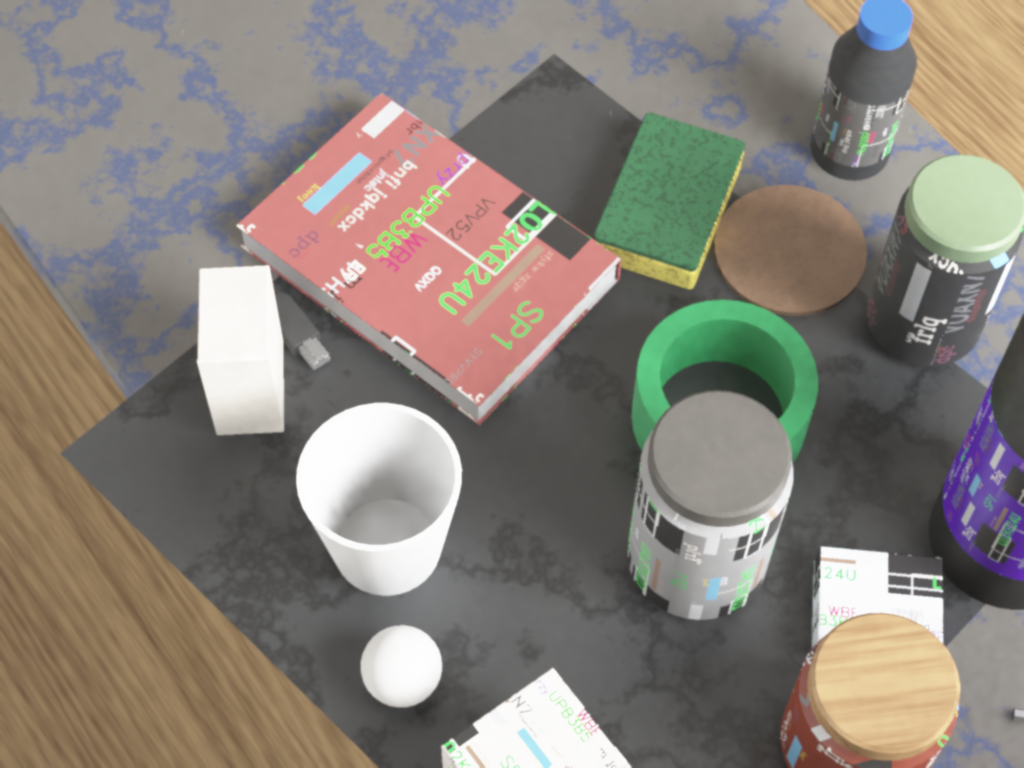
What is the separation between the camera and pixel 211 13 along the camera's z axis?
126.5cm

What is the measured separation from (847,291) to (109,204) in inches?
17.93

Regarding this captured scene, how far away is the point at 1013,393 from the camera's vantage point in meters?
0.92

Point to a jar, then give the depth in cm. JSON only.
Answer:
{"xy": [945, 259], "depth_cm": 104.4}

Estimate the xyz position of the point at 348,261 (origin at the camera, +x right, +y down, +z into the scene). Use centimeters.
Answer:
(-9.7, -7.3, 114.4)

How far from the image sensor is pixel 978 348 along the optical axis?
114.6 centimetres

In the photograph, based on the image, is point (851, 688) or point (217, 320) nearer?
point (851, 688)

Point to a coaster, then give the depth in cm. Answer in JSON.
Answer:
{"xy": [790, 250], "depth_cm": 117.4}

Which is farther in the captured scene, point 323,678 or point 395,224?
point 395,224

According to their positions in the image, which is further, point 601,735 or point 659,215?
point 659,215

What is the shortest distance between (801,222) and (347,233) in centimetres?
27.8

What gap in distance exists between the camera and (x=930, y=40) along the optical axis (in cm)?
239.3

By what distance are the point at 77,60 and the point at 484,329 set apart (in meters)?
0.34

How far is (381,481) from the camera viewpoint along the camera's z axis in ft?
3.53

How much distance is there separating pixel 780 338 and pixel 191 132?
0.40 m

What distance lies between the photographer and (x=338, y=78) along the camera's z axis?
4.069 ft

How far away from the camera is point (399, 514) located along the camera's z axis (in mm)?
1085

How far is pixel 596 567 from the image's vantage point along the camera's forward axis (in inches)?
42.31

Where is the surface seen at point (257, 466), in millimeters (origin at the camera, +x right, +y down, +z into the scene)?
(-146, 47, 1103)
